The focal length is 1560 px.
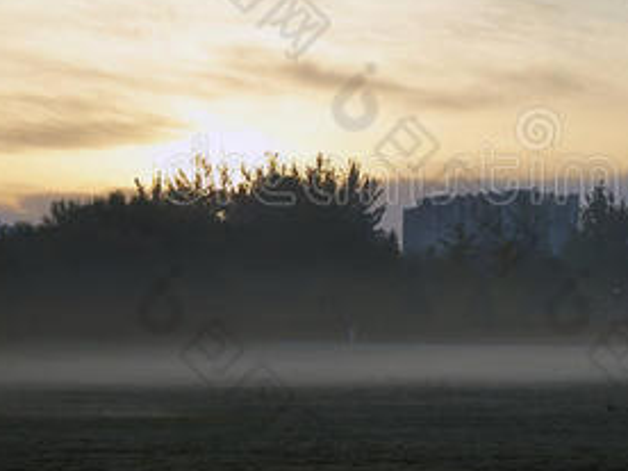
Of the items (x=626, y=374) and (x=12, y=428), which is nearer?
(x=12, y=428)

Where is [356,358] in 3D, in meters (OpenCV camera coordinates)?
(1.92, 5.57, 71.05)

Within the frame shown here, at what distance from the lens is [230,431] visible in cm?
2765

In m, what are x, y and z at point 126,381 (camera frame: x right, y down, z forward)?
(-5.89, 4.58, 50.05)

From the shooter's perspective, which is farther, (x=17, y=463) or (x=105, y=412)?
(x=105, y=412)

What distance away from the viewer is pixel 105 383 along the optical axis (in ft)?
158

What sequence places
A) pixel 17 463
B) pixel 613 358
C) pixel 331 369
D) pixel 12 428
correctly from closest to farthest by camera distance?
pixel 17 463 → pixel 12 428 → pixel 331 369 → pixel 613 358

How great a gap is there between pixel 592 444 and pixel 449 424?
470 centimetres

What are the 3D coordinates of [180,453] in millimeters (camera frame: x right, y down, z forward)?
(-1950, 3217, 23398)

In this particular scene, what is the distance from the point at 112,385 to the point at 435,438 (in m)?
22.5

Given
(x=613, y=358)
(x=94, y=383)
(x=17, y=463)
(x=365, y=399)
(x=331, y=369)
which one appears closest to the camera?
(x=17, y=463)

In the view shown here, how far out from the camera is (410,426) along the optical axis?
28.0 meters

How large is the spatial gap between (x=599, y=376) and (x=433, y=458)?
30337mm

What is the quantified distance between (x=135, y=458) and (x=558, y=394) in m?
18.2

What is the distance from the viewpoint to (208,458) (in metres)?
22.7

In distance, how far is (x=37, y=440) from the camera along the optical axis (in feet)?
84.2

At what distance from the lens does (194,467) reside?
70.3 feet

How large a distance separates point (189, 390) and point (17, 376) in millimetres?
13556

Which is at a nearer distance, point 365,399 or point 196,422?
point 196,422

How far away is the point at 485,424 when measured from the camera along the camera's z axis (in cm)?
2843

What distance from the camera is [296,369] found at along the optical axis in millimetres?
57963

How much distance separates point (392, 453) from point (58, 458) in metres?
4.78

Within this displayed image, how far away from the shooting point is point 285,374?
5384 cm
